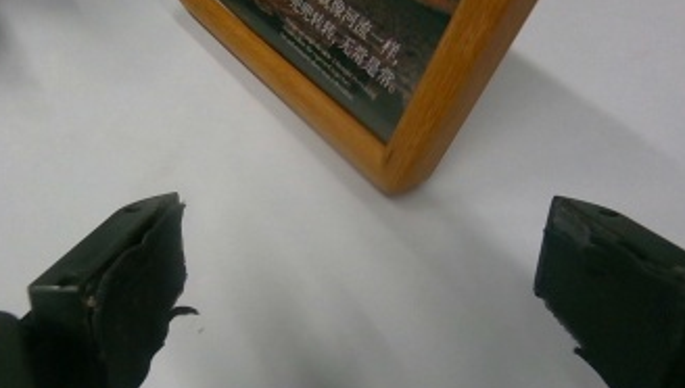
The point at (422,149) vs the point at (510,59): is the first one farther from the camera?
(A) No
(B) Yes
A
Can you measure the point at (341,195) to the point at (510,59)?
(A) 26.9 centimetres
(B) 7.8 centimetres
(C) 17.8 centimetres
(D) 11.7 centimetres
D
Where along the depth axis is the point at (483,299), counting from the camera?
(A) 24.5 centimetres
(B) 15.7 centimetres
B
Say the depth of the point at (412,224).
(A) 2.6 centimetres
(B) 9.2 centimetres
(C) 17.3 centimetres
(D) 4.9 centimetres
C
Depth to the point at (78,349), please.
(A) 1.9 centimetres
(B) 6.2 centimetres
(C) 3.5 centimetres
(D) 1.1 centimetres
B
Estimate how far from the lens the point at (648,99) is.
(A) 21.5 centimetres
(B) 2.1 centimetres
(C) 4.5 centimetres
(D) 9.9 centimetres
A
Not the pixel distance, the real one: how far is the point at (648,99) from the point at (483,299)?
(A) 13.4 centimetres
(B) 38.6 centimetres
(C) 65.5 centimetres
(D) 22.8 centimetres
A
